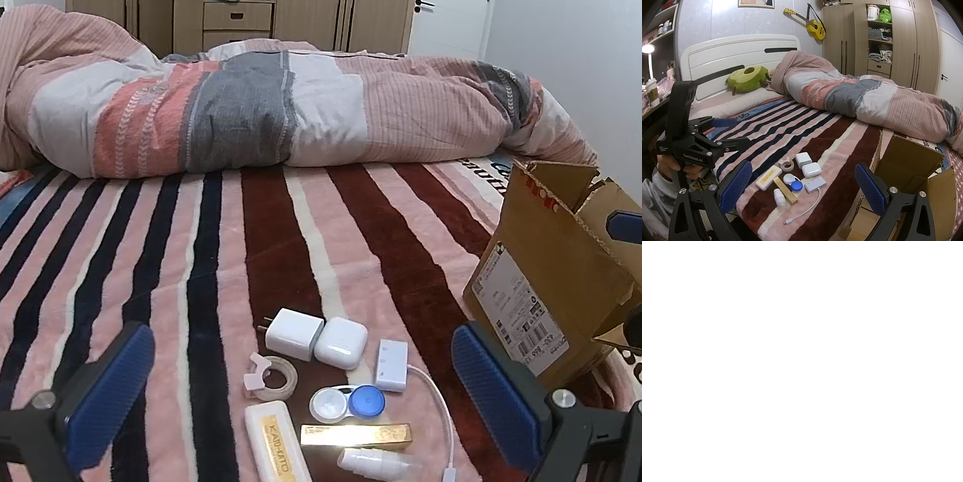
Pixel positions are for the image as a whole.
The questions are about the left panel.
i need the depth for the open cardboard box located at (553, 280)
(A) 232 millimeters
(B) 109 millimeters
(A)
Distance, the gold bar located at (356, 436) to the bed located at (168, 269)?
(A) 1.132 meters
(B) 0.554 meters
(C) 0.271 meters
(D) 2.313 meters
(C)
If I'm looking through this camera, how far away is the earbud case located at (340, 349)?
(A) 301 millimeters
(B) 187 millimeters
(A)
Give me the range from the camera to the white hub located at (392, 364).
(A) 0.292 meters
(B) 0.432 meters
(A)
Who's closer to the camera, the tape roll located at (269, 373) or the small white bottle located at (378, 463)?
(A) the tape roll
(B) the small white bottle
(B)
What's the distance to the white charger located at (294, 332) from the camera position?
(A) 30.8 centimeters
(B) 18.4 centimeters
(A)
